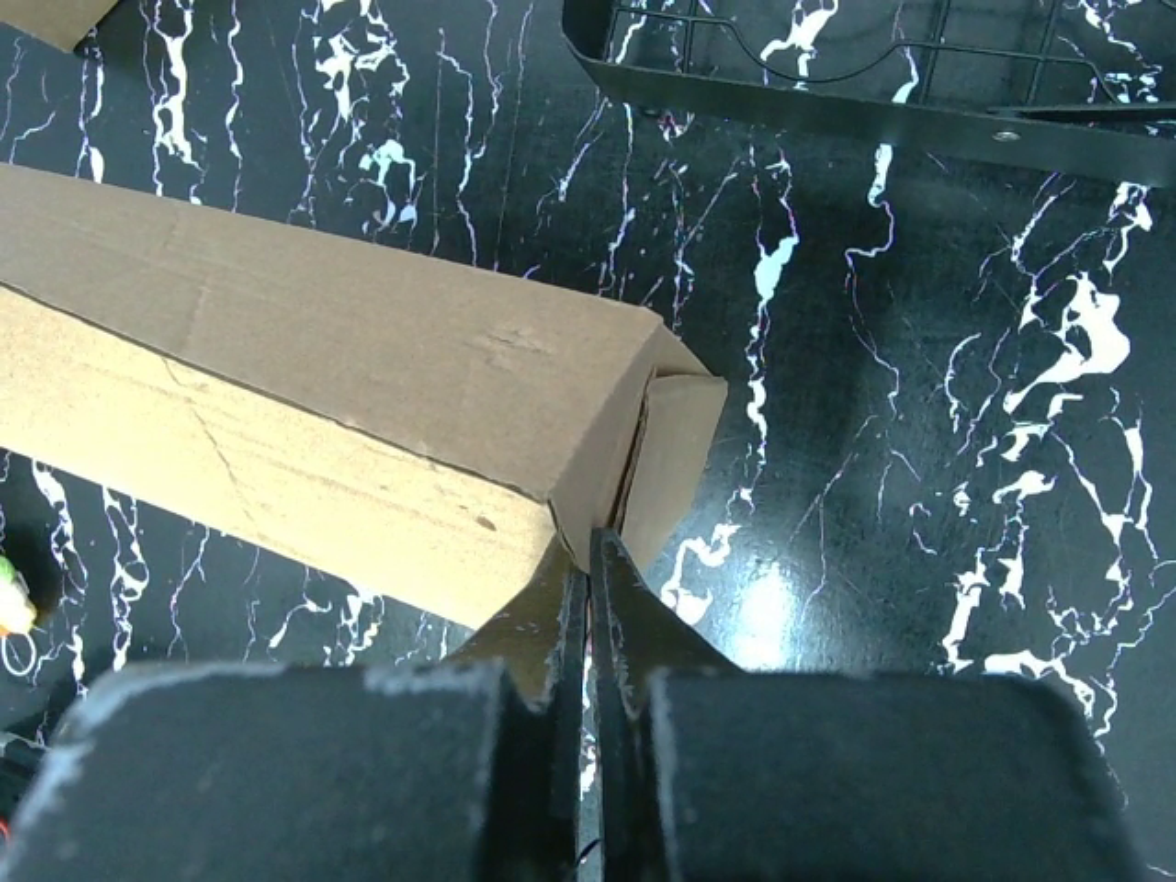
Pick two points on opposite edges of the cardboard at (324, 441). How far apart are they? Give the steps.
True size ≈ 7.9 cm
Edge pixels: (297, 558), (371, 245)
Apparent size = sqrt((371 - 297)^2 + (558 - 245)^2) = 322 px
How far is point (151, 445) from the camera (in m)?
0.178
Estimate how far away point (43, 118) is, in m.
0.398
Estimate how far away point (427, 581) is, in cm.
16.2
